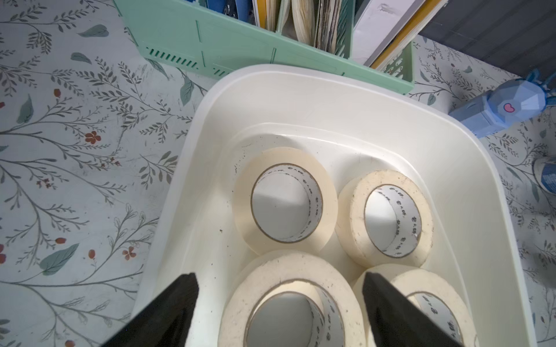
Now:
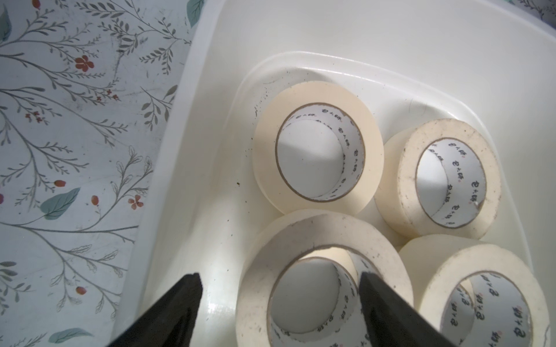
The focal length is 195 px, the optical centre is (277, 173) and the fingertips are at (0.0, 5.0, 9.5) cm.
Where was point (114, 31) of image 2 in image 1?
[120, 111]
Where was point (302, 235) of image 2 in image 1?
[271, 273]
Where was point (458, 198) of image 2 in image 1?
[404, 231]
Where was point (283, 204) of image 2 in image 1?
[258, 246]
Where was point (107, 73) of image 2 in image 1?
[111, 144]
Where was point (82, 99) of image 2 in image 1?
[89, 166]
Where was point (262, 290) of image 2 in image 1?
[239, 322]
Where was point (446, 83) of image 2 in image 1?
[382, 141]
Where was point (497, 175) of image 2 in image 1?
[428, 211]
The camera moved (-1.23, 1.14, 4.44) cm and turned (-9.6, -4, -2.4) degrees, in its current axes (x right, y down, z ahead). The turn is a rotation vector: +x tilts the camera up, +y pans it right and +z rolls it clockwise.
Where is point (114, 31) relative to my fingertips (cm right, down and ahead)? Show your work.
Match in image 1: (120, 111)
Lens distortion: small, but non-square pixels can throw off triangulation
Depth by eye ≈ 18.6 cm
Right of the camera ≈ -15.6 cm
Down from the camera ≈ -12.7 cm
Offset = (right, down, depth) - fingertips = (-15.6, -12.7, 18.6) - (0.0, 5.0, 9.5) = (-15.6, -17.7, 9.1) cm
Between the fingers? no
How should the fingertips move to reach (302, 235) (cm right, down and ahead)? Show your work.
Match in image 1: (271, 273)
Lens distortion: small
Without the rotation = (271, 273) rotated by (9.6, 4, 2.4) degrees = (281, 235)
Parallax in x = 281 - 302 = -21 px
Pixels from centre = 281 - 277 = 4 px
Depth = (focal length × move right - pixels from centre × move ahead) / parallax = (195 × (-1.23) - 4 × 4.44) / (-21) = (-239.85 - 17.76) / (-21) = -257.61 / (-21) = 12.3 cm
Right of the camera ≈ 1.6 cm
Down from the camera ≈ 3.7 cm
Offset = (right, down, depth) - fingertips = (1.6, 3.7, 12.3) - (0.0, 5.0, 9.5) = (1.6, -1.3, 2.8) cm
Between the fingers? no
